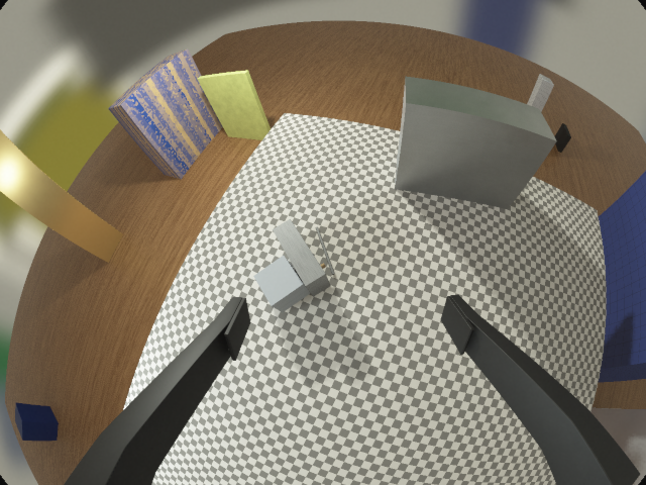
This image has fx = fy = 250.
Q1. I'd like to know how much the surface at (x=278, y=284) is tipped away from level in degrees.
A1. 0

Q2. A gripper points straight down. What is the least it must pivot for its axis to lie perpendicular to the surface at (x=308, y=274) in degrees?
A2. 0

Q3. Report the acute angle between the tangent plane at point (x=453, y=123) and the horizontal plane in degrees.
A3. 90

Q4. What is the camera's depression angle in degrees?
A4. 63

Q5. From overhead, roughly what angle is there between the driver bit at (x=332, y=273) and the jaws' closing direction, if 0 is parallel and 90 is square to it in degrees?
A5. 72

